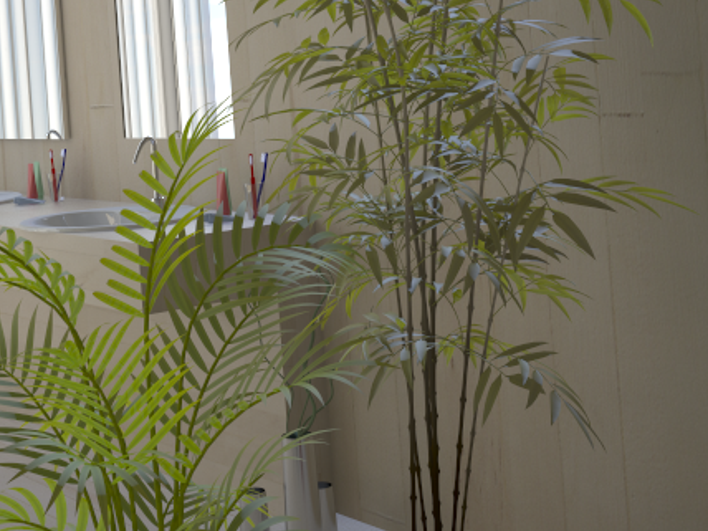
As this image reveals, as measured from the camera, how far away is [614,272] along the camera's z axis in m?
3.06

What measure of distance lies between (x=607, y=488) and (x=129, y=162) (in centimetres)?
206

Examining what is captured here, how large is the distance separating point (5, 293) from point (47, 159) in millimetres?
505

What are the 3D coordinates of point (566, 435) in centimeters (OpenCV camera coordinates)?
(45, 36, 324)

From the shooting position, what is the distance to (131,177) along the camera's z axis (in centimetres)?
463

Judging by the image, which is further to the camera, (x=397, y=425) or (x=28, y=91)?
(x=28, y=91)

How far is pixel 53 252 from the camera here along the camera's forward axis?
393 cm

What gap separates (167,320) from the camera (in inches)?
168

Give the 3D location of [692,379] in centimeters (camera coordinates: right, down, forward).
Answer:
(65, 21, 294)

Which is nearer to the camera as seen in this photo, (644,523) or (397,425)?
(644,523)

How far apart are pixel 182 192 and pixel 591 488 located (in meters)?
1.69

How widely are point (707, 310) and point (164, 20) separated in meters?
2.08

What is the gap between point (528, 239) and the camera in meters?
2.41

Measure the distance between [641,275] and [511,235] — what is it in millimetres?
654

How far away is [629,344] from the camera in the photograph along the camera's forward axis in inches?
120

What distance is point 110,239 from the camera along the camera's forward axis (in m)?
3.67

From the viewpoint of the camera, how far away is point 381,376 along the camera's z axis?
2.52m

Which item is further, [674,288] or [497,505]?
[497,505]

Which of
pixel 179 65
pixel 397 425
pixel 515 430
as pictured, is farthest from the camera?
pixel 179 65

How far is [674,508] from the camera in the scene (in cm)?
303

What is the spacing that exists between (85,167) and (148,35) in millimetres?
639

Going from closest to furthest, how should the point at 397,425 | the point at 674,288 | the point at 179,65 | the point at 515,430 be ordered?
the point at 674,288
the point at 515,430
the point at 397,425
the point at 179,65

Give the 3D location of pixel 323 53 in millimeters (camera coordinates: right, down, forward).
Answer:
(-53, -370, 2555)
